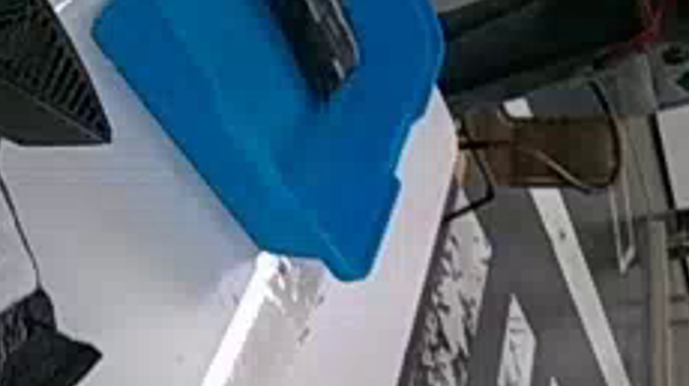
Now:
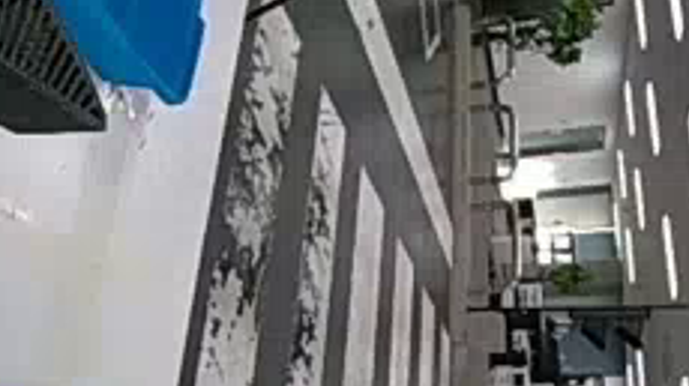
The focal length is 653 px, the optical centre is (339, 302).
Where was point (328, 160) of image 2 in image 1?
[516, 369]
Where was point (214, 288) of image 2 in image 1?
out of view
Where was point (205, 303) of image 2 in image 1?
out of view
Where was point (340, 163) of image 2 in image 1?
[528, 373]
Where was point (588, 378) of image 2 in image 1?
out of view
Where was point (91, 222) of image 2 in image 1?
out of view
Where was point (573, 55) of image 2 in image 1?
out of view
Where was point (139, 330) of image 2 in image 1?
out of view
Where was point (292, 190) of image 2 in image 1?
out of view
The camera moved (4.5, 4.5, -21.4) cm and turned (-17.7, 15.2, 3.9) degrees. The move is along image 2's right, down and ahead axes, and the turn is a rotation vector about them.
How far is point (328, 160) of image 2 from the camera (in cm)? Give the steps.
Match in image 1: (516, 369)
Lens distortion: small
Corrected for the turn = (516, 369) rotated by (17.7, -15.2, -3.9) degrees = (336, 159)
Parallax in x = 336 - 328 = 8 px, too small to triangulate
Estimated depth ≈ 352.3 cm
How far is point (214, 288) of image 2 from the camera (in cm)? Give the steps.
Match in image 1: out of view, so can't triangulate
Estimated depth ≈ 230.5 cm
